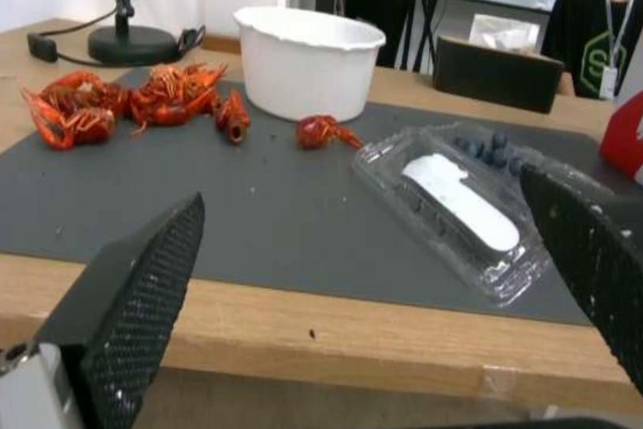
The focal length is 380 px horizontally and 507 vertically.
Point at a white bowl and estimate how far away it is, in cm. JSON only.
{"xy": [308, 61], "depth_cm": 48.6}
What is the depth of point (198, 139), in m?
0.448
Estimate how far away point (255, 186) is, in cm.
38.3
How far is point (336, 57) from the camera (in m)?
0.488
